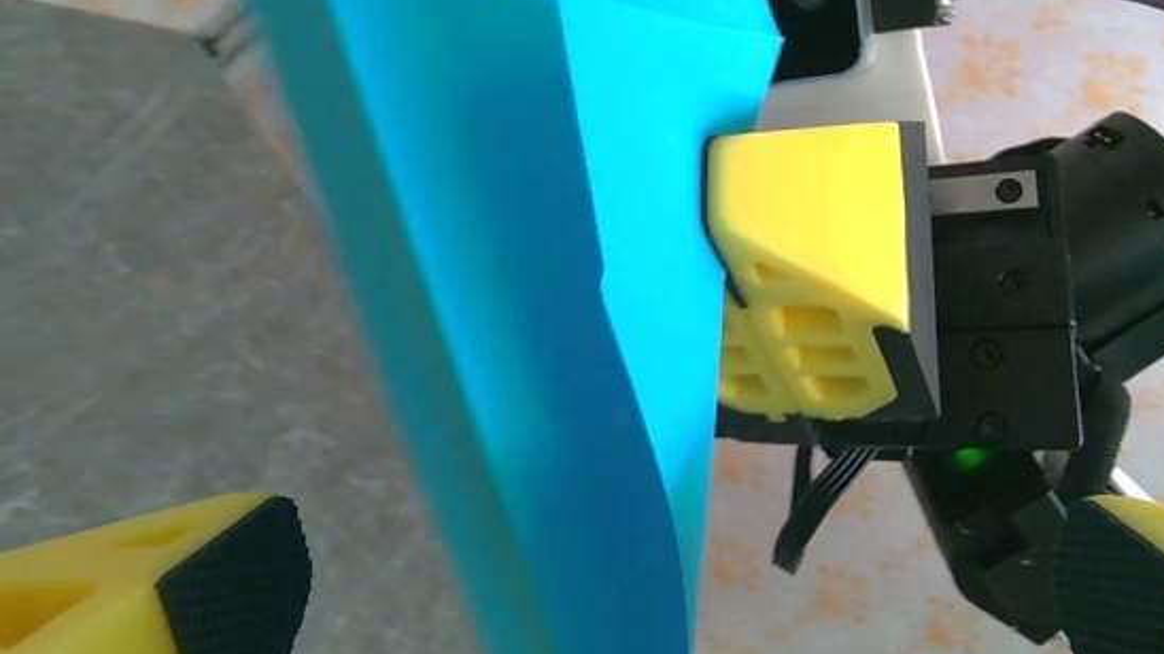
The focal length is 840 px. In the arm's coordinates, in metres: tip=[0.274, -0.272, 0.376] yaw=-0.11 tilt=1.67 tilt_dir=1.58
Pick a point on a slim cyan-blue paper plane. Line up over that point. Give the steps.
Slim cyan-blue paper plane: at (544, 262)
Going straight down, the gripper lands at: (651, 552)
Gap right in the picture ≈ -0.032 m
Gap up in the picture ≈ 0.007 m
Picture right, in the arm's axes = (cos(yaw), sin(yaw)) = (cos(-0.11), sin(-0.11)) = (0.994, -0.110)
Picture up, in the arm's axes = (-sin(yaw), cos(yaw)) = (0.110, 0.994)
Move = gap right × picture right + gap up × picture up = -0.032 × (0.994, -0.110) + 0.007 × (0.110, 0.994) = (-0.031, 0.010) m
Goal = tip + move = (0.274, -0.272) + (-0.031, 0.010) = (0.243, -0.262) m
Distance to move = √((-0.031)² + 0.010²) = 0.033 m
Lined up before moving (within 0.02 m)? 0.033 ≥ 0.02, so no
